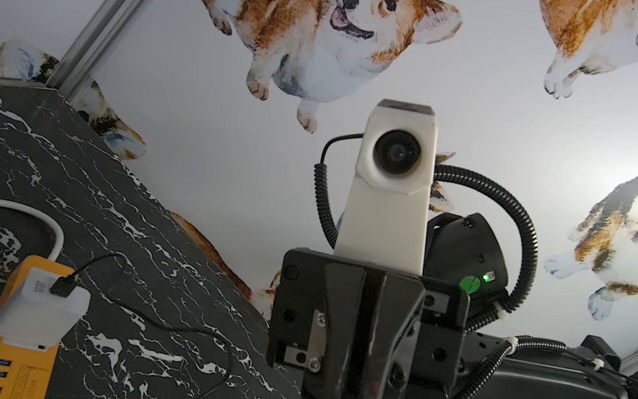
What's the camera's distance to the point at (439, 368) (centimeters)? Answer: 16.4
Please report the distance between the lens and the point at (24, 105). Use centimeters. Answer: 54.9
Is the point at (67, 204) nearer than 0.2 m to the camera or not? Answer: no
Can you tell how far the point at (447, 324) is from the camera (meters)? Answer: 0.164
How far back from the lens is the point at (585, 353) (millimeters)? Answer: 325
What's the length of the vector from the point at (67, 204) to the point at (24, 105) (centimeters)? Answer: 16.8
